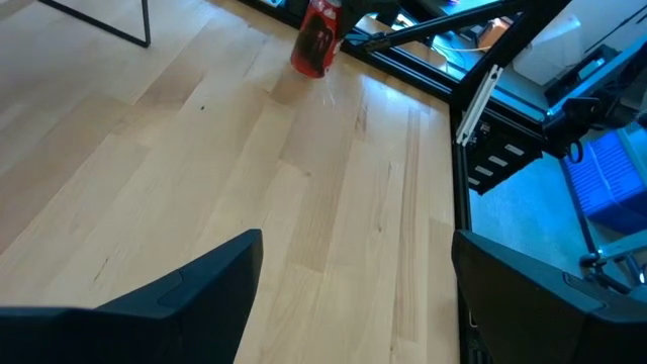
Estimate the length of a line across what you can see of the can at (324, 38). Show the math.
True size ≈ 6.3 cm
Endpoints: (300, 30), (339, 44)
Size in pixels = sqrt((339 - 300)^2 + (44 - 30)^2) = 41 px
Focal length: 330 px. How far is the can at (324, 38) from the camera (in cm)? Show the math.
Distance = focal length * true size / size in pixels = 330 * 6.3 / 41 = 50.7 cm
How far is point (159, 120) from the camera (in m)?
0.398
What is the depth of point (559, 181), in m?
2.334
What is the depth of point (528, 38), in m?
0.544
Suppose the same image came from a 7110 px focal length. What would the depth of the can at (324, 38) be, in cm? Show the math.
Distance = focal length * true size / size in pixels = 7110 * 6.3 / 41 = 1092.5 cm
